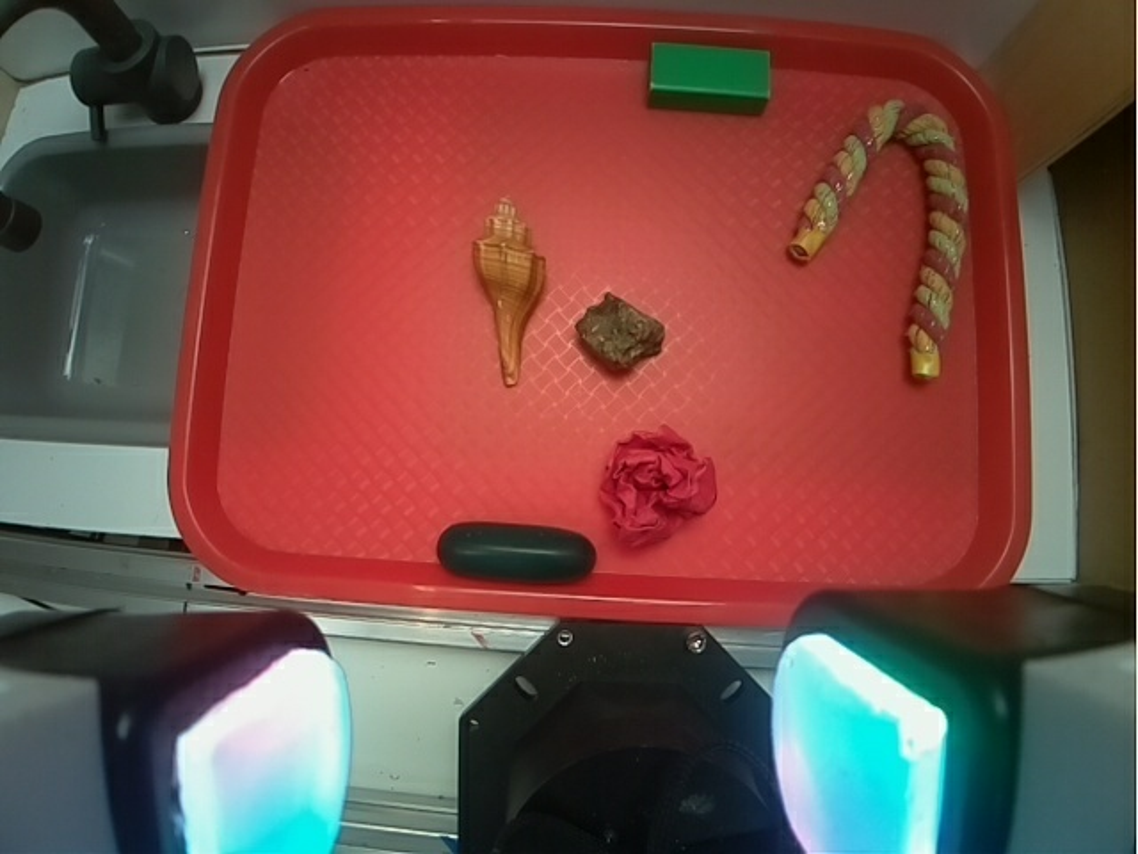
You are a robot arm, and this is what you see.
**Question:** width of the green block?
**Answer:** 1.3 inches

**Question:** width of the dark rock?
**Answer:** 1.5 inches

**Question:** width of the dark red fabric ball?
**Answer:** 1.8 inches

**Question:** Can you see whether the dark red fabric ball or the red tray is farther from the camera?
**Answer:** the red tray

**Question:** For the log: distance between the dark rock at (619, 331) and the green block at (708, 75)?
**Answer:** 5.8 inches

